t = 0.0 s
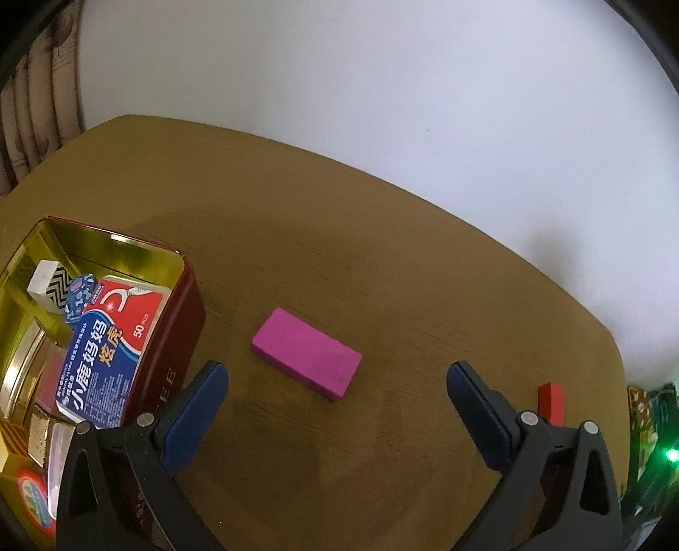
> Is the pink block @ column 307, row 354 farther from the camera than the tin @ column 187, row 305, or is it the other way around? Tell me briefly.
the pink block
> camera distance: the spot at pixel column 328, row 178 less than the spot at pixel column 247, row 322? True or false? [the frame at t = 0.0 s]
false
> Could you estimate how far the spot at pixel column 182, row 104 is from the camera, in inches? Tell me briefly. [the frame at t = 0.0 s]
It's 12.4 in away.
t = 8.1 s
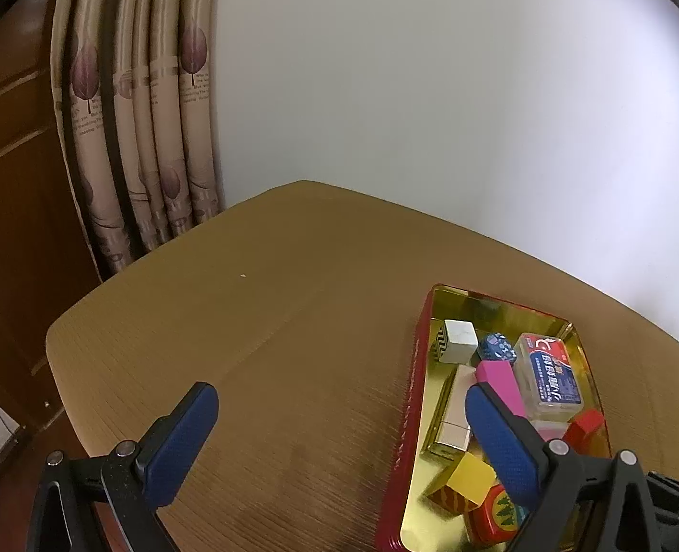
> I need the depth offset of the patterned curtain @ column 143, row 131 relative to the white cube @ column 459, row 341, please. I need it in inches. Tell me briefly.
Roughly 13.4 in.
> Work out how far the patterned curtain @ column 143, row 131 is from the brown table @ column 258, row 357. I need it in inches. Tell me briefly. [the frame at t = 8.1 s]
~29.8 in
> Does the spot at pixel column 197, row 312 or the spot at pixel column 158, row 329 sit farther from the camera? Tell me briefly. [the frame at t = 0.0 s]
Looks like the spot at pixel column 197, row 312.
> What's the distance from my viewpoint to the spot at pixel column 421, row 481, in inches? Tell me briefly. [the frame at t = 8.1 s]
That's 7.4 in.
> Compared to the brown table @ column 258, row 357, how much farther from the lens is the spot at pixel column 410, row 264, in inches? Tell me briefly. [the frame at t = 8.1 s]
Around 5.8 in deeper.
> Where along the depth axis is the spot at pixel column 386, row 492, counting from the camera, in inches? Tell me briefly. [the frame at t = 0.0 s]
The depth is 4.7 in.
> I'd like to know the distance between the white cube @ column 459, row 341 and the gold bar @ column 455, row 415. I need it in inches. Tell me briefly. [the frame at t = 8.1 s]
Around 3.1 in.
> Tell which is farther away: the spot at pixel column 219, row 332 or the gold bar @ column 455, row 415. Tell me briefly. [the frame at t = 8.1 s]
I think the spot at pixel column 219, row 332.
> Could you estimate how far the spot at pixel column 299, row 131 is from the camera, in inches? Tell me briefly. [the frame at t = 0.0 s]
The depth is 12.3 in.
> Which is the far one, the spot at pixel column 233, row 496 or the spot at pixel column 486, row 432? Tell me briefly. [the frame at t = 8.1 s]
the spot at pixel column 233, row 496
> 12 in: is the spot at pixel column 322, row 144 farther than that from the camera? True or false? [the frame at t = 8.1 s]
true
